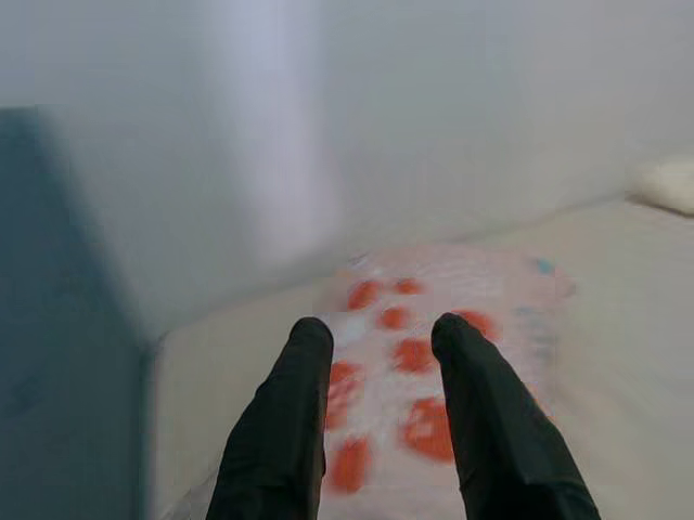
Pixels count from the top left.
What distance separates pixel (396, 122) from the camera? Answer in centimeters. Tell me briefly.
87 cm from the camera.
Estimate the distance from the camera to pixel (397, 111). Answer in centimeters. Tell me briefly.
Roughly 86 cm.
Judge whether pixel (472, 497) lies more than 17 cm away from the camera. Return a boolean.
False
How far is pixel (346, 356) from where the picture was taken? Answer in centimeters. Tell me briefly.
Approximately 52 cm.
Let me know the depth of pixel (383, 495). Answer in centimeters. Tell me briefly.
Somewhere near 39 cm.
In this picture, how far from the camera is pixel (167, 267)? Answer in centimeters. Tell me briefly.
Estimated at 83 cm.
